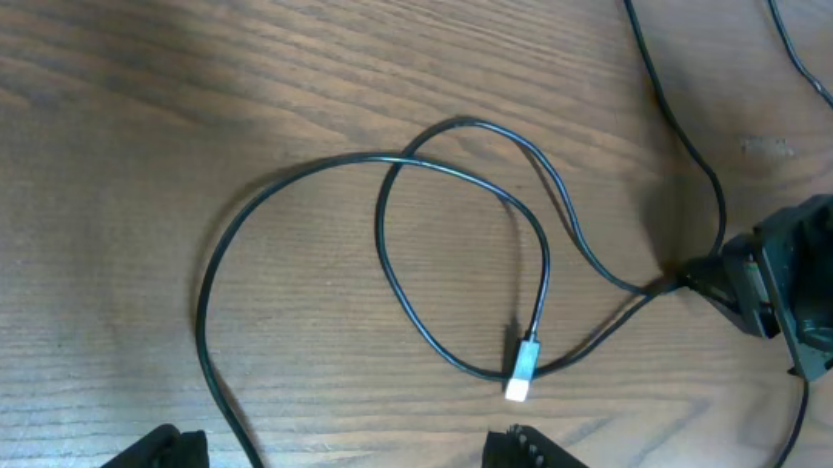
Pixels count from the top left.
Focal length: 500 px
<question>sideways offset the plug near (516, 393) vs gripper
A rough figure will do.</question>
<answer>11 centimetres right or so.</answer>
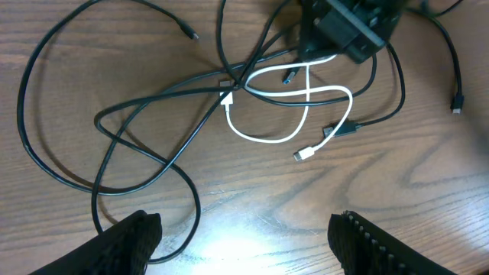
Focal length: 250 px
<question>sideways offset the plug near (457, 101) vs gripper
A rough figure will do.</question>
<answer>30 centimetres right or so.</answer>
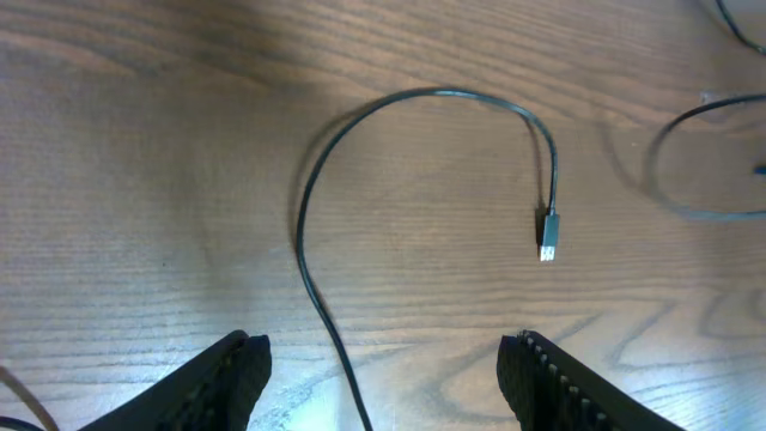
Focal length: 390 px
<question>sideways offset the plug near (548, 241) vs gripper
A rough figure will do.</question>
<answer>14 centimetres right or so.</answer>
